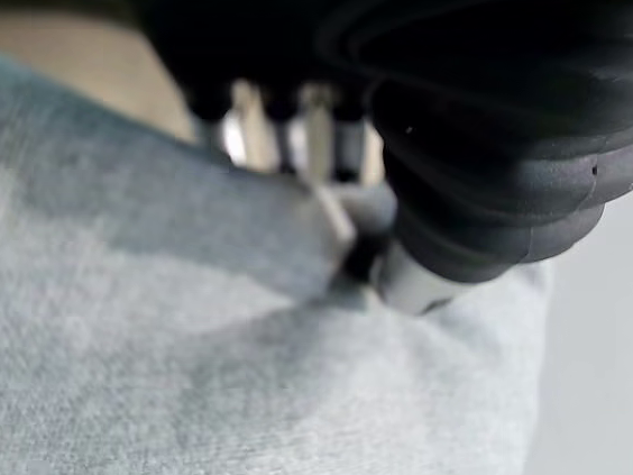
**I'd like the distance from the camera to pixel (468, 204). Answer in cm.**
6.0 cm

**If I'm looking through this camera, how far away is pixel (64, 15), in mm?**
130 mm

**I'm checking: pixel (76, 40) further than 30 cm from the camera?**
No

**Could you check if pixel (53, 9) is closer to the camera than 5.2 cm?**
No

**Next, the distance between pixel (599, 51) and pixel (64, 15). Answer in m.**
0.162 m

